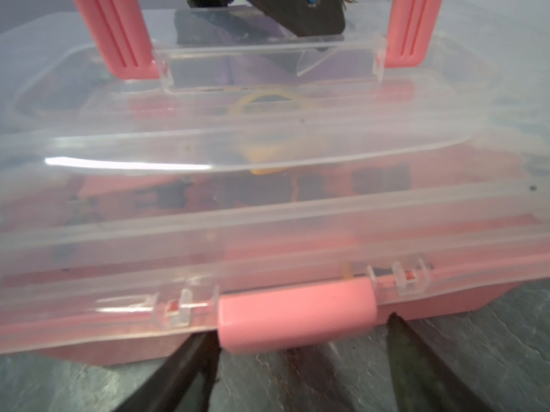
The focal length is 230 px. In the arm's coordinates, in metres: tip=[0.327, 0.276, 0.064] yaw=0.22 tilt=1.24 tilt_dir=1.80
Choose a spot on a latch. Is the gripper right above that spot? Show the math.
Latch: at (291, 307)
Where the gripper would land: (301, 333)
Gap right in the image ≈ -0.003 m
Gap up in the image ≈ -0.002 m
Image right, in the arm's axes = (cos(yaw), sin(yaw)) = (cos(0.22), sin(0.22)) = (0.976, 0.218)
Image up, in the arm's axes = (-sin(yaw), cos(yaw)) = (-0.218, 0.976)
Move = gap right · image right + gap up · image up = -0.003 · (0.976, 0.218) + (-0.002) · (-0.218, 0.976) = (-0.002, -0.003) m
Goal = tip + move = (0.327, 0.276) + (-0.002, -0.003) = (0.325, 0.273) m
Distance to move = √((-0.002)² + (-0.003)²) = 0.004 m
Lined up (within 0.02 m)? 0.004 < 0.02, so yes
